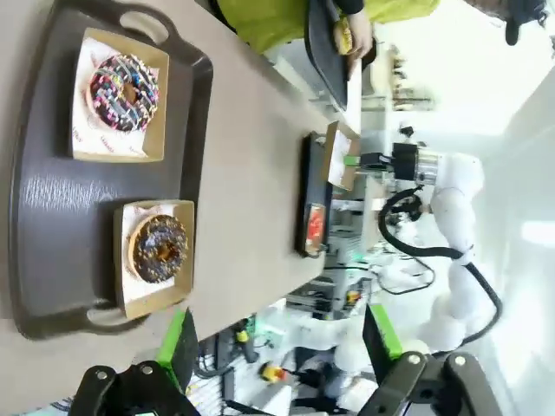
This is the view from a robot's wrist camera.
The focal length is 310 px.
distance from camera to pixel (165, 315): 447 millimeters
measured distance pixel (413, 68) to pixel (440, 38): 659 millimeters
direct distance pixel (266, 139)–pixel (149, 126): 367 millimeters
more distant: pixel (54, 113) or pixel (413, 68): pixel (413, 68)
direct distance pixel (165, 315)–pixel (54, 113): 329 millimeters
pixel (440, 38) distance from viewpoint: 3597 millimeters
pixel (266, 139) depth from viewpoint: 701 millimeters
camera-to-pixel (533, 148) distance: 2551 millimeters
